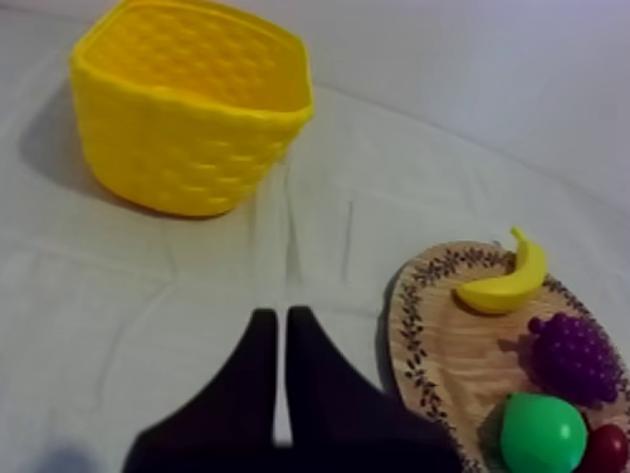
How much more remote from the camera is the spot at x=401, y=159 than the spot at x=141, y=375? Answer in metres.
Depth difference is 0.315m.

What's the as-the-crow-flies distance from the spot at x=404, y=286 to the spot at x=263, y=94? Answer in metres.
That's roughly 0.243m.

Where in the image can you see the basket?
x=190, y=107

